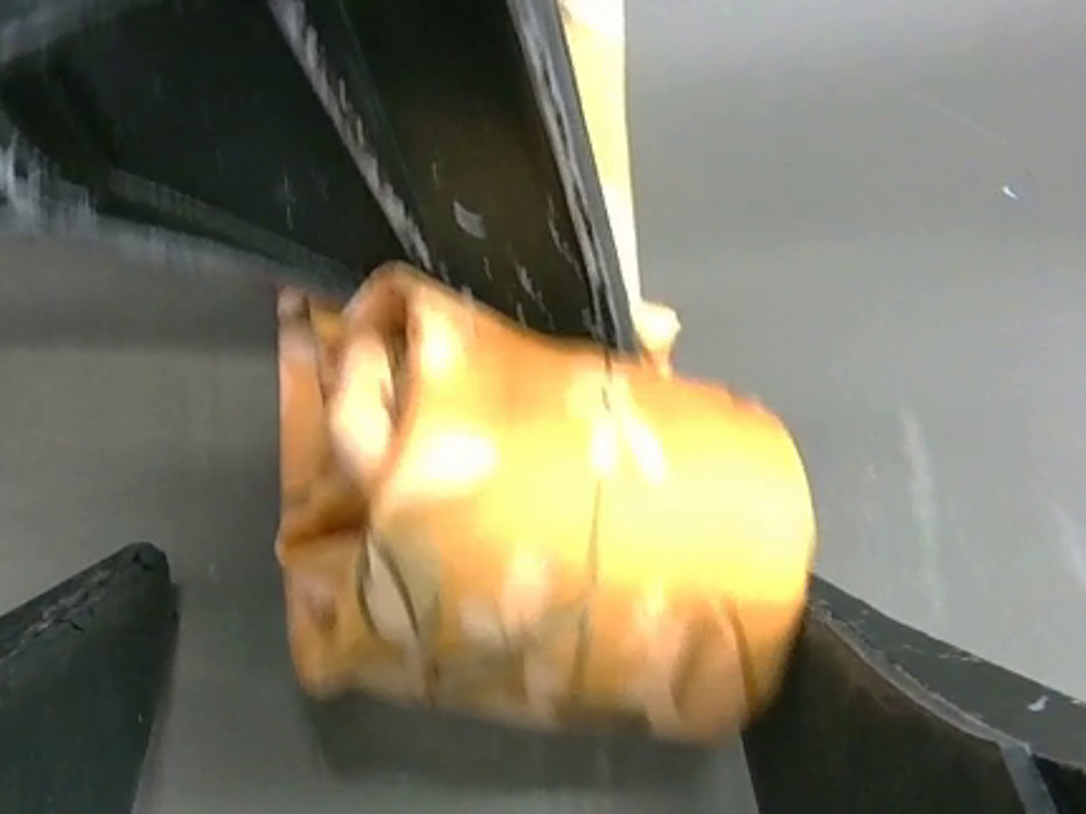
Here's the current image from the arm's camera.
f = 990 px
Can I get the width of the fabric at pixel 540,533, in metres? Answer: About 0.046 metres, judging by the image.
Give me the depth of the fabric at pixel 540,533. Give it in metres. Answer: It's roughly 0.107 metres from the lens.
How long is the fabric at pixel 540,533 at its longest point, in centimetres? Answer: About 7.3 centimetres.
